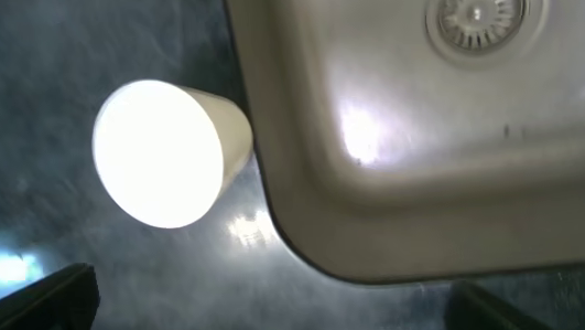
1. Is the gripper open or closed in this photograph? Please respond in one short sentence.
The gripper is open.
2. How far is it from the white cup at 163,152 over to the sink at 437,151 in mm?
about 322 mm
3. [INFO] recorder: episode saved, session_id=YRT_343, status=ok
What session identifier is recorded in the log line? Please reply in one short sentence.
The recorded session identifier is YRT_343.
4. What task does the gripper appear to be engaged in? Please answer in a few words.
Picking up or placing a cup
5. Camera-to-white cup at 163,152 range in mm?
about 183 mm
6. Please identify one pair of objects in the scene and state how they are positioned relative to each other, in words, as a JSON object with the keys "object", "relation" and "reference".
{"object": "white cup", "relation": "next to", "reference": "sink"}
